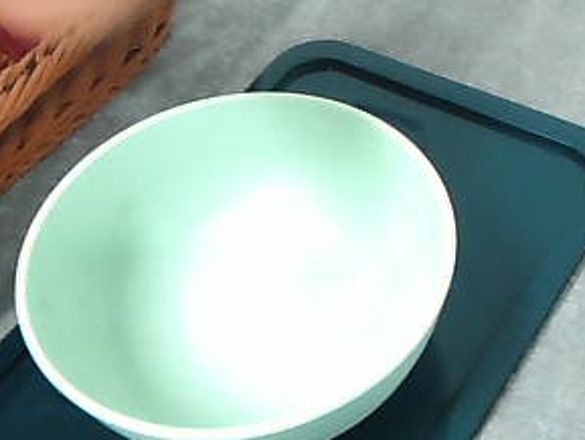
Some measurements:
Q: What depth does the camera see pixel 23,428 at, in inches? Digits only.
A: 12.6
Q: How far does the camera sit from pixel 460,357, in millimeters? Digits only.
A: 314
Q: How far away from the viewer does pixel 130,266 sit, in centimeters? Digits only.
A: 32.9
